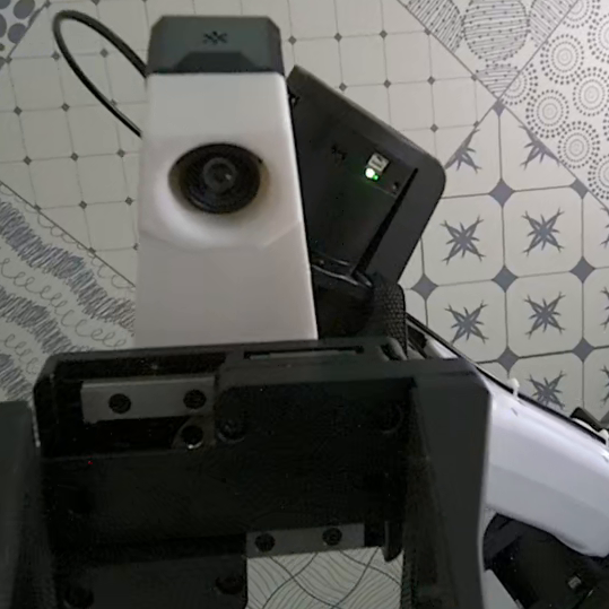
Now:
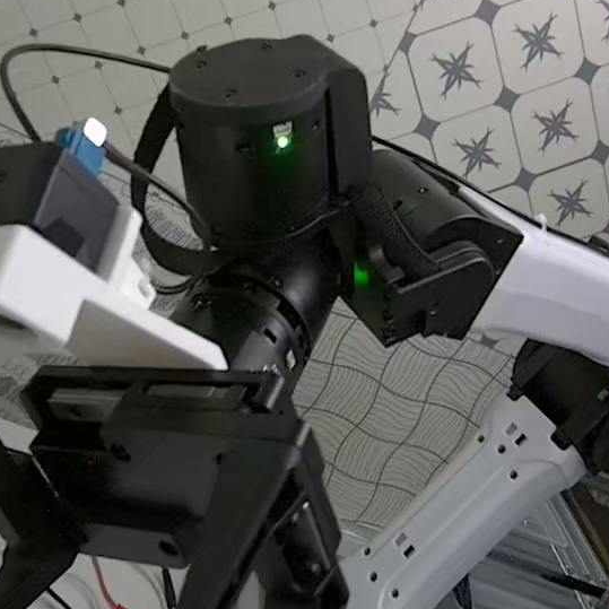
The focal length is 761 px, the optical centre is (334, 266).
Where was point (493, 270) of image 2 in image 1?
moved
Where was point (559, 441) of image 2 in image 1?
out of view
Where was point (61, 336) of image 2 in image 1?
moved
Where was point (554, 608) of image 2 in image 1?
out of view
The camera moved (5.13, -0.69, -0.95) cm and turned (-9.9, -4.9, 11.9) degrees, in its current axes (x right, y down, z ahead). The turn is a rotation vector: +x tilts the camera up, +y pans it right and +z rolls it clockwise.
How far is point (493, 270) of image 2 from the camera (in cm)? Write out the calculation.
In image 1: it moved, so can't triangulate
Estimated depth ≈ 35.2 cm
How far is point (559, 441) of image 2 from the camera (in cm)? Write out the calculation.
In image 1: out of view, so can't triangulate
Estimated depth ≈ 51.2 cm
